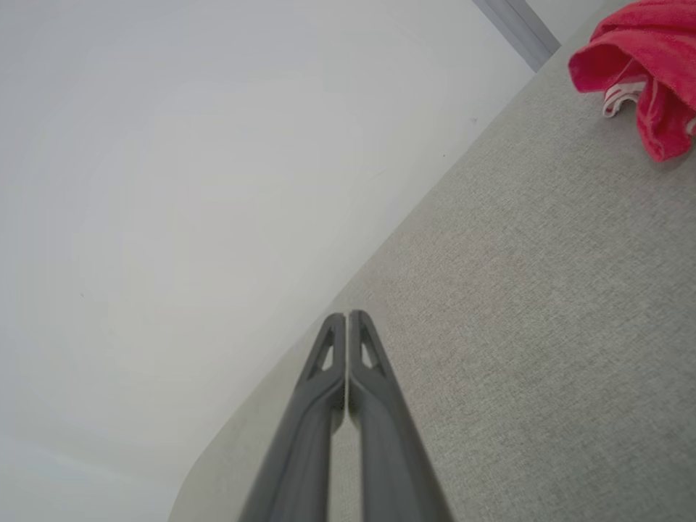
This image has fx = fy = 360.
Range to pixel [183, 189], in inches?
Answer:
That's 22.8 in.
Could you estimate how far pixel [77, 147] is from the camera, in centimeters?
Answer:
53.6 cm from the camera.
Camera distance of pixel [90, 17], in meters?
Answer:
The depth is 0.461 m.
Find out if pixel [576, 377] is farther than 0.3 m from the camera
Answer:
No.
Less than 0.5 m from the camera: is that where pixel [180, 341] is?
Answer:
No.
